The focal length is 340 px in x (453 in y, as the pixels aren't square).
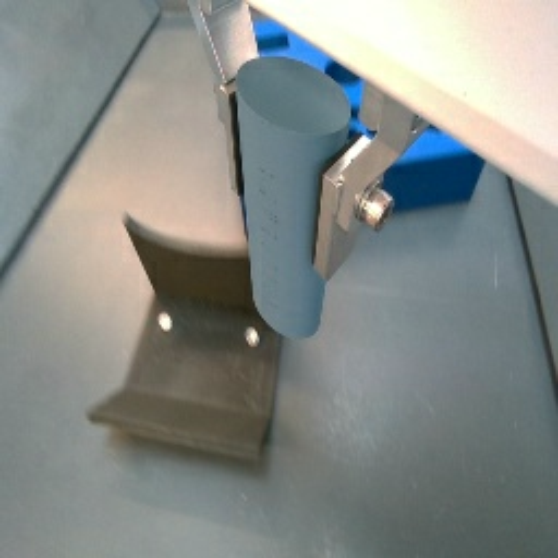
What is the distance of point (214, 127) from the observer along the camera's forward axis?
42.2cm

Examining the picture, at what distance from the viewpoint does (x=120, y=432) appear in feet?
0.850

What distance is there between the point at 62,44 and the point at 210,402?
16.38 inches

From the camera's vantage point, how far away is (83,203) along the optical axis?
1.233 feet

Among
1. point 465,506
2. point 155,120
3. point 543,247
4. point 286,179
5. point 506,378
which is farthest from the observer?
point 155,120

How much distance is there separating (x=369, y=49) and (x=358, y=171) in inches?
1.35

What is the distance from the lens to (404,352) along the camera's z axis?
0.896 ft

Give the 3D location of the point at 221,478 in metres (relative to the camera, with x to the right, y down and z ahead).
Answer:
(-0.036, 0.106, 0.240)

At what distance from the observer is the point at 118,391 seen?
0.858 feet

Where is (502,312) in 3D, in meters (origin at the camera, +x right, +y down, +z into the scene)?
(0.193, 0.021, 0.283)

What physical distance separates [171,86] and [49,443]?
366mm

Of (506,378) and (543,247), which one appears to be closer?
(506,378)

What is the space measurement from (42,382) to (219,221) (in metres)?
0.189

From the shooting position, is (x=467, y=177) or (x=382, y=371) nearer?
(x=382, y=371)

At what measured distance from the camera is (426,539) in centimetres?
21.5

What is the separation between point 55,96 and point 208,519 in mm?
410

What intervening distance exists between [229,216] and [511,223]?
0.275 m

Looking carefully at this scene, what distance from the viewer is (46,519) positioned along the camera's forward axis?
235mm

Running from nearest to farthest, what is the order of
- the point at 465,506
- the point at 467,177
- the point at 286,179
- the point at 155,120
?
the point at 286,179
the point at 465,506
the point at 467,177
the point at 155,120

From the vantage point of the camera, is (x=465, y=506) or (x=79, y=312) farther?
(x=79, y=312)

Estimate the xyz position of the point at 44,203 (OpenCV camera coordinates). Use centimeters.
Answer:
(-25.7, -6.4, 38.0)

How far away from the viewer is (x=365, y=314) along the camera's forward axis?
0.290 m

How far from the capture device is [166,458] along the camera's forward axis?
248mm
